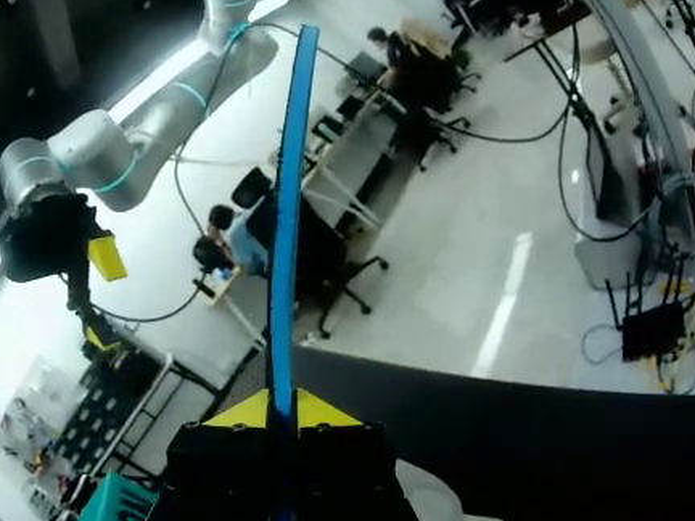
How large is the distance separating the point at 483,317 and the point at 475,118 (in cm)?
217.4

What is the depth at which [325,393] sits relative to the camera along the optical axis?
448mm

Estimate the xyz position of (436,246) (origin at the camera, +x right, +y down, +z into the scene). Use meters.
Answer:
(0.549, -0.082, 2.031)

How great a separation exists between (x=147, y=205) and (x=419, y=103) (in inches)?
110.36

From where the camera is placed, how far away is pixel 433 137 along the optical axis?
2946 mm

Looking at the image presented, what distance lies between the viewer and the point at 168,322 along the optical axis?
100.98 inches

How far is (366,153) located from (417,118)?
36.56 inches

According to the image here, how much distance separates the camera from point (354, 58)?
3838mm

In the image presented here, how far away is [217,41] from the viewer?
1.759 feet

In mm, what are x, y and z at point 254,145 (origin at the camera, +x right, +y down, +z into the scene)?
(-912, -1182, 3233)

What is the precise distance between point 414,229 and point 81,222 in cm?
228.4

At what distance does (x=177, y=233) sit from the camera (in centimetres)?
271.2

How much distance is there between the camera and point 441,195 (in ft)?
7.940

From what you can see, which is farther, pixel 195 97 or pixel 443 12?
pixel 443 12

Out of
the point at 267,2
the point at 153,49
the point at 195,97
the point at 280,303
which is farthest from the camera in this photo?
the point at 267,2

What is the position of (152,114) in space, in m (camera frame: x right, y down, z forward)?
(-0.331, -0.261, 0.484)

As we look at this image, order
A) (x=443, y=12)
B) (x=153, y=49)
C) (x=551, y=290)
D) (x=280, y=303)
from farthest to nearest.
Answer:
(x=443, y=12), (x=153, y=49), (x=551, y=290), (x=280, y=303)

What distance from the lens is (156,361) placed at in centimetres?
217.8

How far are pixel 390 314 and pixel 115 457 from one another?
270.1 centimetres

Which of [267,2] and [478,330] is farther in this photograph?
[267,2]

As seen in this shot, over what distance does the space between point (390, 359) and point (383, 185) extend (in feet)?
7.763

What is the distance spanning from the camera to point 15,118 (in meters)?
1.637

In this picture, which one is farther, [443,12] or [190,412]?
[443,12]
